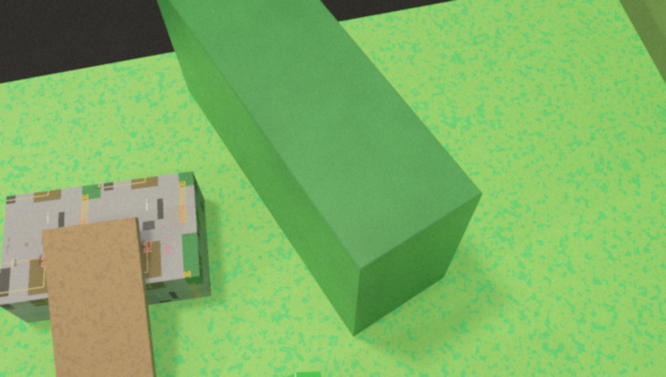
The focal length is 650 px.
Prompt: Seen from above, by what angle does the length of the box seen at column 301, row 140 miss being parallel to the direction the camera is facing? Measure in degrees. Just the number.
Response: 33

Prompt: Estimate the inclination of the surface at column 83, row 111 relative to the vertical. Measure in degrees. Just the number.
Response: 90

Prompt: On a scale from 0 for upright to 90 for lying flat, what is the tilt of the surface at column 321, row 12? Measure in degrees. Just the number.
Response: 90

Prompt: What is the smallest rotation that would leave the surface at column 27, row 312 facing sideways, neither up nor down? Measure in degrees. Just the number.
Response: 0

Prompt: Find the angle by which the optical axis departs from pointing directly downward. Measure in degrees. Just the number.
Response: 27

